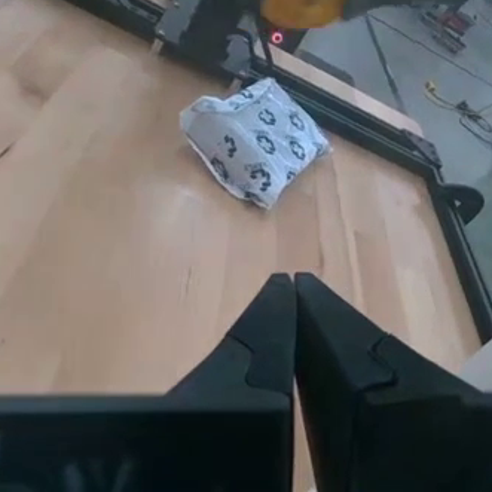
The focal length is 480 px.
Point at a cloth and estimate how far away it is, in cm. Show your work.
Position in the image: (256, 140)
Endpoints: (215, 98), (293, 179)
Size in pixels = √((293 − 215)² + (179 − 98)²) = 112 px
Actual size ≈ 10.9 cm
Distance from the camera = focal length × actual size ÷ size in pixels = 480 × 10.9 ÷ 112 = 46.7 cm
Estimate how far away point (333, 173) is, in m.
0.588
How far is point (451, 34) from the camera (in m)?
5.143
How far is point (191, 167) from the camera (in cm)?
46.3
